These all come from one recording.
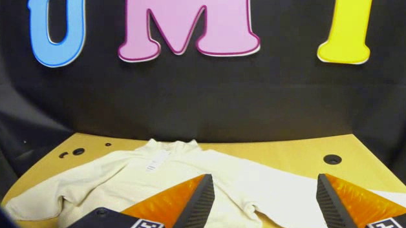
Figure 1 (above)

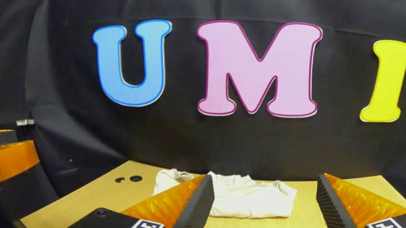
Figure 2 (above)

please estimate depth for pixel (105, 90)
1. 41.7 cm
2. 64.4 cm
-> 2
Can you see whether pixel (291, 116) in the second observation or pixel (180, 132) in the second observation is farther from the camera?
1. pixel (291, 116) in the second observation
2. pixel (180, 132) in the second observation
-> 2
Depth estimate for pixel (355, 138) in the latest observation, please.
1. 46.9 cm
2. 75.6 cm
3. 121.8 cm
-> 1
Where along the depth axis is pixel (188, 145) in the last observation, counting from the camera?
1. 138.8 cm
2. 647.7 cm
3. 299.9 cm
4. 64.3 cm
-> 4
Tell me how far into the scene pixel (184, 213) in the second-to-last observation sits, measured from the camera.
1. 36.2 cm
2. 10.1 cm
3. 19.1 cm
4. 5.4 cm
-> 2
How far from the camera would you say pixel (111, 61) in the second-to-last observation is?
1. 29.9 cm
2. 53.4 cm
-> 2
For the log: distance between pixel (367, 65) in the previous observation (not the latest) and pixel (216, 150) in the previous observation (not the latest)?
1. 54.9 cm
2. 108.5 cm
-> 1
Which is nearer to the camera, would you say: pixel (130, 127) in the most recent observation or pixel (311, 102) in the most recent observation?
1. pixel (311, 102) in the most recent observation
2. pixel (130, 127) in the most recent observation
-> 1
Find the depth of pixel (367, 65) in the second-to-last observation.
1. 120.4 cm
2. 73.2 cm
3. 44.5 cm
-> 3
